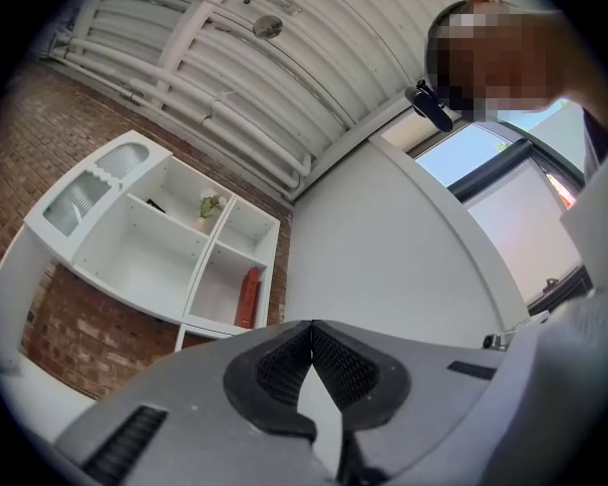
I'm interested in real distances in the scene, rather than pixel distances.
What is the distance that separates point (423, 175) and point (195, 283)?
115.6 cm

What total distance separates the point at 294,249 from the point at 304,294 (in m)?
0.461

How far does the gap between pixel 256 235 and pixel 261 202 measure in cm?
53.0

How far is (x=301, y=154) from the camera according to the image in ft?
5.063

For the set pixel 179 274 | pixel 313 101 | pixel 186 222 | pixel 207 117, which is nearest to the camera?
pixel 179 274

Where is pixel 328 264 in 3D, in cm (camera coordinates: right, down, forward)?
(15.2, 13.2, 92.5)

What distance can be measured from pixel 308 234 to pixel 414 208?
31.80 inches

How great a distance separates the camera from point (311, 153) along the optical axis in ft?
5.044

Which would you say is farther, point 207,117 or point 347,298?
point 207,117

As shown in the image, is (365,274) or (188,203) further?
(188,203)

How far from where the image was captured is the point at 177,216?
71.5 cm

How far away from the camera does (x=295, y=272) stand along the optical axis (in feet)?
3.747

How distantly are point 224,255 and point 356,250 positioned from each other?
2.241 ft

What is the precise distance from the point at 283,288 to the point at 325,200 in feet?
2.692

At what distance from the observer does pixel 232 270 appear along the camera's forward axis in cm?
77.1

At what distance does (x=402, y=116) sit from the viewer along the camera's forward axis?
0.971m

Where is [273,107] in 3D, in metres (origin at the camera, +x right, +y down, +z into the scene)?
(-0.307, -1.303, 1.156)

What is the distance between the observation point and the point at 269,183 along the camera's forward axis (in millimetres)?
1406

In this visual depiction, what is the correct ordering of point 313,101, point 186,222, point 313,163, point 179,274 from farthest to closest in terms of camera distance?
1. point 313,163
2. point 313,101
3. point 186,222
4. point 179,274

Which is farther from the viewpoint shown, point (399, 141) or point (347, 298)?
point (399, 141)

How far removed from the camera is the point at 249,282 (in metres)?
0.627

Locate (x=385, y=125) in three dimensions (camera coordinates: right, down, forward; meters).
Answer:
(0.760, -1.112, 1.098)

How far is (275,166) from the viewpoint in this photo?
125.6 cm
